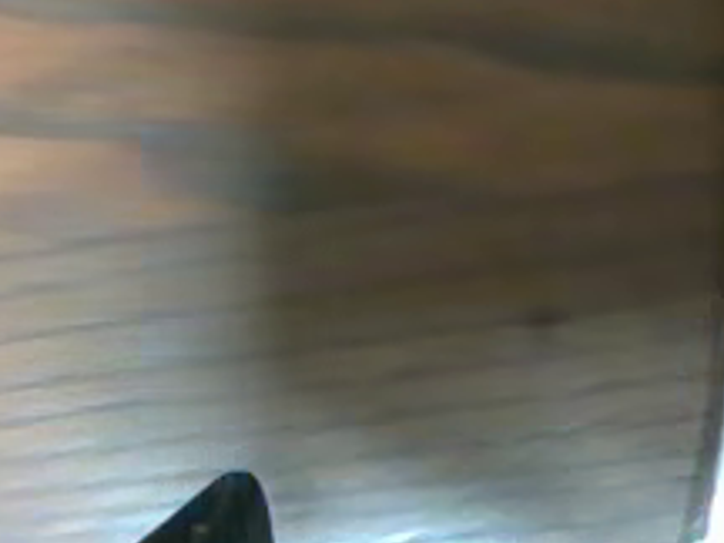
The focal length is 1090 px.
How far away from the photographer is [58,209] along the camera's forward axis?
14.5 cm

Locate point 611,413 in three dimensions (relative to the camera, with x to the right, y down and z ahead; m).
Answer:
(0.032, 0.018, 0.139)

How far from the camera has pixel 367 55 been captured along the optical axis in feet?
0.458

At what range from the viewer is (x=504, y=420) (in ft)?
0.460

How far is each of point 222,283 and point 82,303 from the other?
17mm

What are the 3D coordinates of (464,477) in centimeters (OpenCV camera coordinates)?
(1.4, 2.6, 14.1)

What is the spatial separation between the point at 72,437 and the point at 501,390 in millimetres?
54

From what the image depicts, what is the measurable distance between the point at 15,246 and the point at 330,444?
0.046 meters

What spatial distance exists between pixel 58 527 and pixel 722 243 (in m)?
0.091

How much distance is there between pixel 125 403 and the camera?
145mm

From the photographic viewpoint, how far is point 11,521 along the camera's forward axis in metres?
0.148

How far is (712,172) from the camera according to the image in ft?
0.445

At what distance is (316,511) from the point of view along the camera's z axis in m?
0.143

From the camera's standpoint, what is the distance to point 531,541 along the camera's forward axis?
0.461 feet

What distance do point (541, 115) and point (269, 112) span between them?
35 mm

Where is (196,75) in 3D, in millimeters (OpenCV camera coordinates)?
(-20, -25, 142)

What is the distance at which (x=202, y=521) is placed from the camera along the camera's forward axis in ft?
0.288

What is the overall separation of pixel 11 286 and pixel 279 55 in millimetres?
44
